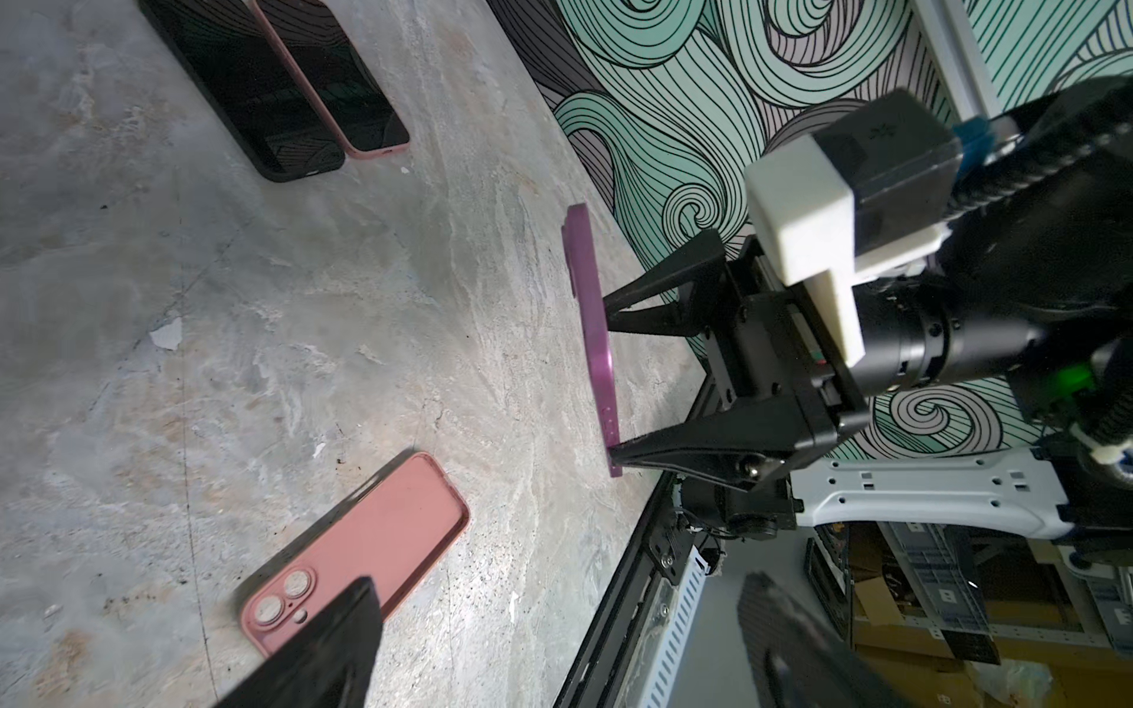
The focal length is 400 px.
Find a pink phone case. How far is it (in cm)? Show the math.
Pixel: (403, 524)
Endpoints: (326, 531), (395, 608)
Span in the image = √((395 - 326)² + (608 - 531)²) = 103 px
Actual span ≈ 7.3 cm
Depth = focal length · actual span / span in the image = 400 · 7.3 / 103 = 28.3 cm
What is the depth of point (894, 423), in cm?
67.0
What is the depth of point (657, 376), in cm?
59.9
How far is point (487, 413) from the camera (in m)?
0.391
